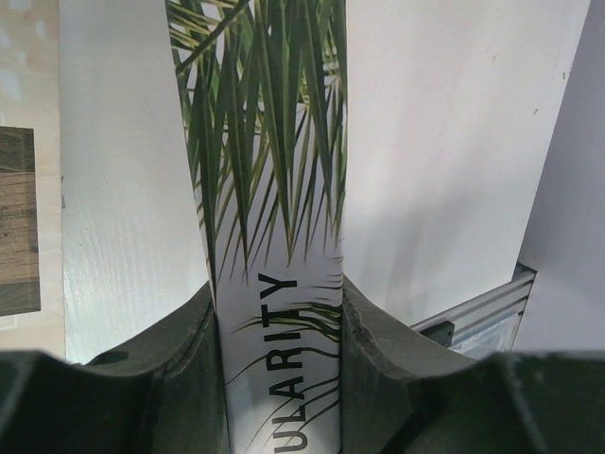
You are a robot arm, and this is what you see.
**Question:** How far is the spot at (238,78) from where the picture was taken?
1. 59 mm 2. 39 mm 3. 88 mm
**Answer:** 3. 88 mm

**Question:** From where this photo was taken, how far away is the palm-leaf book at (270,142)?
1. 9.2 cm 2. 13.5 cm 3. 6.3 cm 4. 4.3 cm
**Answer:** 1. 9.2 cm

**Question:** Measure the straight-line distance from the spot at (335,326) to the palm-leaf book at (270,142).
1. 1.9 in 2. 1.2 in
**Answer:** 1. 1.9 in

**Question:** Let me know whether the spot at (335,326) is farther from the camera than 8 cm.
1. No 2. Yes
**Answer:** 2. Yes

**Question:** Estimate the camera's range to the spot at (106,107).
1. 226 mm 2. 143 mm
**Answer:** 1. 226 mm

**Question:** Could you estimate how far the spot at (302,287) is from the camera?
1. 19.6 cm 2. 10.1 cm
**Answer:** 2. 10.1 cm

